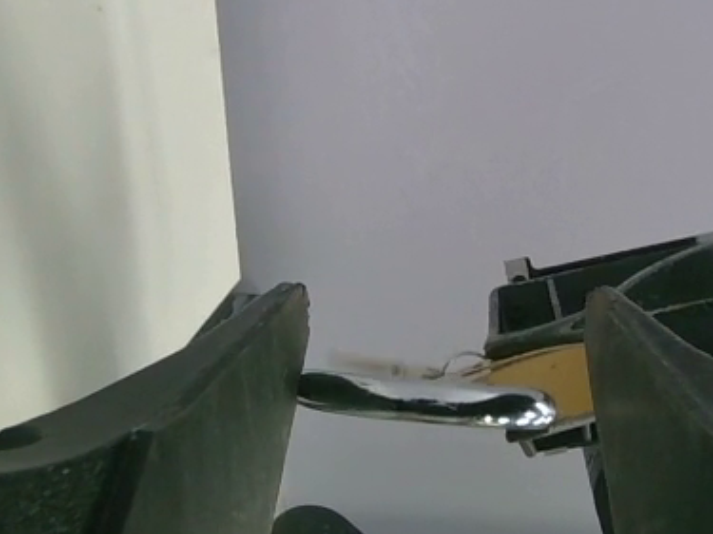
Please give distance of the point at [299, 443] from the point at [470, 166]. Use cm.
Estimated: 35.0 centimeters.
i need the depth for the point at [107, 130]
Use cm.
The point at [107, 130] sits about 43.3 centimeters away.
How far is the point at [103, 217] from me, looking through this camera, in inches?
Close to 17.1 inches.
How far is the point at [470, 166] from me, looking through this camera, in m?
I'd estimate 0.649 meters.
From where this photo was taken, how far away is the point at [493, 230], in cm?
I'd estimate 66.7 centimeters.
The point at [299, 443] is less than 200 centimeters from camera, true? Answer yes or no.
yes
